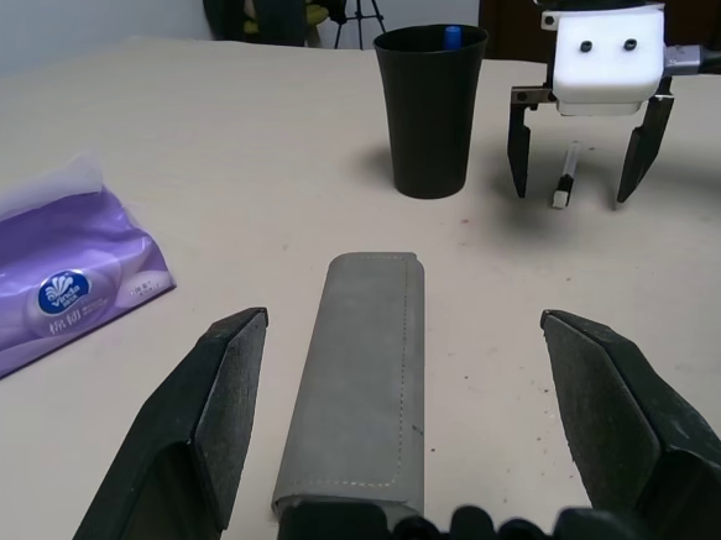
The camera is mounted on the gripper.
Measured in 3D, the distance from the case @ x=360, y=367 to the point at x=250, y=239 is 17.5 cm.
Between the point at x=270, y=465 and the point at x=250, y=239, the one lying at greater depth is the point at x=250, y=239.
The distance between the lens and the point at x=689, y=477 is 7.0 cm.
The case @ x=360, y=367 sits 22.4 cm from the camera.
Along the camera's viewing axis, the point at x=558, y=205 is 36.0 cm out.
